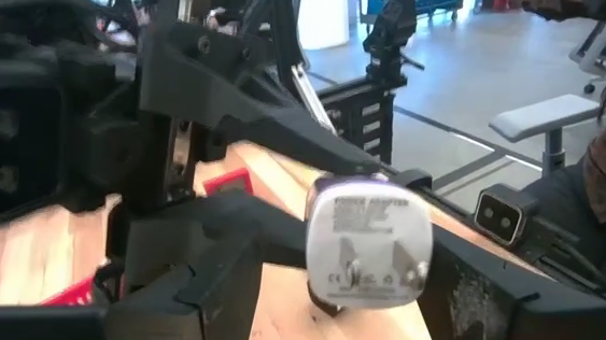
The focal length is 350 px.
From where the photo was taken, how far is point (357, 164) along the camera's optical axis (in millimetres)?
113

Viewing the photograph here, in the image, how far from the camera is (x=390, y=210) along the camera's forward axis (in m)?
0.084

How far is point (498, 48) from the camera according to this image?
12.378ft

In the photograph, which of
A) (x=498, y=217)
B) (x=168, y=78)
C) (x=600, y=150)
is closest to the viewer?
(x=168, y=78)

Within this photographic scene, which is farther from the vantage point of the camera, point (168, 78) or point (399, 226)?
point (168, 78)

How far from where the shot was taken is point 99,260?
411 mm

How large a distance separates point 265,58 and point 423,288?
0.109 metres

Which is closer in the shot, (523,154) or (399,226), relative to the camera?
(399,226)

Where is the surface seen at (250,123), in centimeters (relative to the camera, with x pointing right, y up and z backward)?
(-1.8, 1.6, -11.8)

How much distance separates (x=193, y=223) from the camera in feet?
0.436

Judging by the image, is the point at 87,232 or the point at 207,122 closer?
the point at 207,122

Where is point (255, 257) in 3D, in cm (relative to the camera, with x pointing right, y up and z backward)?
(-1.2, -2.3, -9.1)

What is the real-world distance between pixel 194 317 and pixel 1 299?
0.462 metres

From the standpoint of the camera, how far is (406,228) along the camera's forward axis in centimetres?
8.4

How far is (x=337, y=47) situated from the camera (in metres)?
4.131

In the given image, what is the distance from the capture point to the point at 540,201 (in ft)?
2.355

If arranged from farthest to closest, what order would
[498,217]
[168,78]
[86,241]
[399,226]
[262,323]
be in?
[86,241] → [498,217] → [262,323] → [168,78] → [399,226]

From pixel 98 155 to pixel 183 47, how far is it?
0.050 m

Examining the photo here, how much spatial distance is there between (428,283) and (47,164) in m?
0.126

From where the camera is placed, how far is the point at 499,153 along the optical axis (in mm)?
2026

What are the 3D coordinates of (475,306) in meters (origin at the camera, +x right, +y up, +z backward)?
(0.034, -0.027, -0.068)

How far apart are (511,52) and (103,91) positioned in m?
4.371

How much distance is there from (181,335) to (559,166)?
106.9 cm
